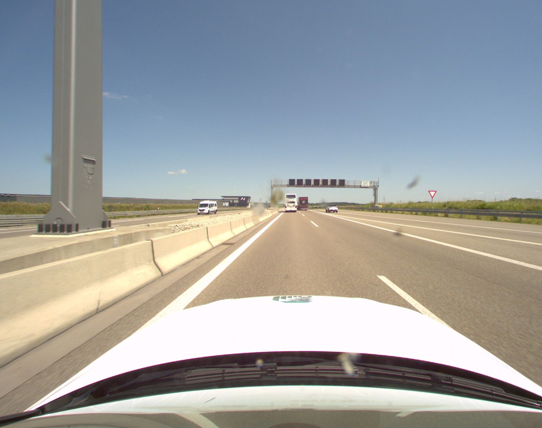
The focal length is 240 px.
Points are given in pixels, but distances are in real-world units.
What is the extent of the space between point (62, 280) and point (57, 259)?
297 mm

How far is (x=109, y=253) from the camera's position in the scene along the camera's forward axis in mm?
4416

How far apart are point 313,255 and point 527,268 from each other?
4.87 meters

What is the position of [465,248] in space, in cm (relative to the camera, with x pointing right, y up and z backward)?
(629, -111, -738)

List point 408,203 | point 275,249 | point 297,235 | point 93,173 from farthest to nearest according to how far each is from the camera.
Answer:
point 408,203 → point 297,235 → point 275,249 → point 93,173

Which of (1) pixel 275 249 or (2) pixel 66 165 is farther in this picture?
(1) pixel 275 249

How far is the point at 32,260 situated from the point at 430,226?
57.3 ft

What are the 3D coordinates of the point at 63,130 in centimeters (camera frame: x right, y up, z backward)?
(-387, 155, -481)

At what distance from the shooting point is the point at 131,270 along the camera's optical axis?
4895 millimetres

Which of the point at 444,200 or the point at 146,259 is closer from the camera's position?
the point at 146,259

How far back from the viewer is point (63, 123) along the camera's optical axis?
4820 millimetres

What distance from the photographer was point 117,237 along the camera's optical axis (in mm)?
5295

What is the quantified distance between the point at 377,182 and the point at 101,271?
5652cm

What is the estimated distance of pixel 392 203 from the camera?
46.8m

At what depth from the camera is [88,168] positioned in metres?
5.20

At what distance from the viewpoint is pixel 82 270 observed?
384 cm

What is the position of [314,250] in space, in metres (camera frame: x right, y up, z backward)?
(1.49, -1.19, -8.00)

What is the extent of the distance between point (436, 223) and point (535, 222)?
689 cm

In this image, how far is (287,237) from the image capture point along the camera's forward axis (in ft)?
37.7

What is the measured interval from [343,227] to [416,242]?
665 cm

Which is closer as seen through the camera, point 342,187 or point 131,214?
point 131,214

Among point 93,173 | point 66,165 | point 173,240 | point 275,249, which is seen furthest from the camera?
point 275,249

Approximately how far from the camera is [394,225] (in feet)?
51.6
